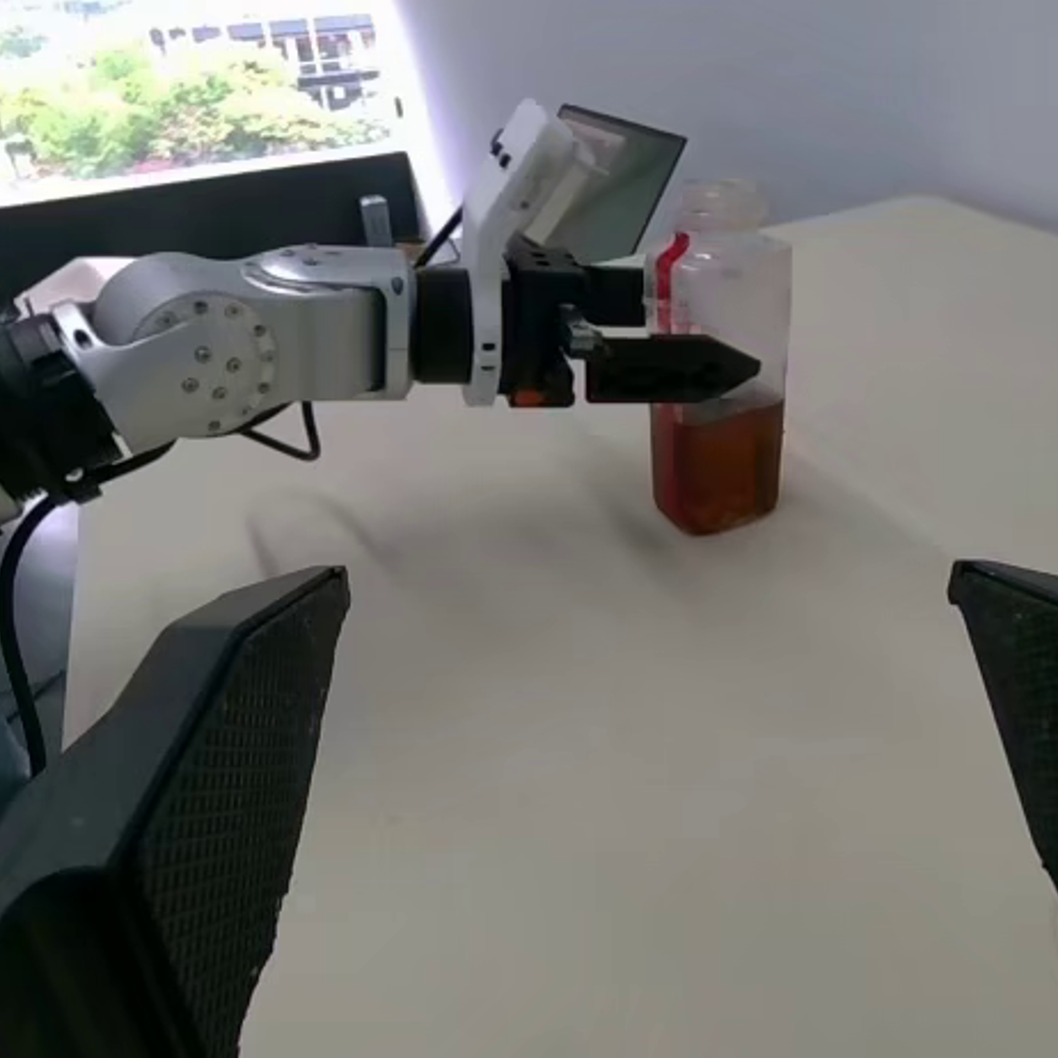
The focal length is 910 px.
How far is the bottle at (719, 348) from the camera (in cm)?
40.3
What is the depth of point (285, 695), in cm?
8.1
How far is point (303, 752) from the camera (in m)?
0.086
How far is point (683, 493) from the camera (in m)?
0.416
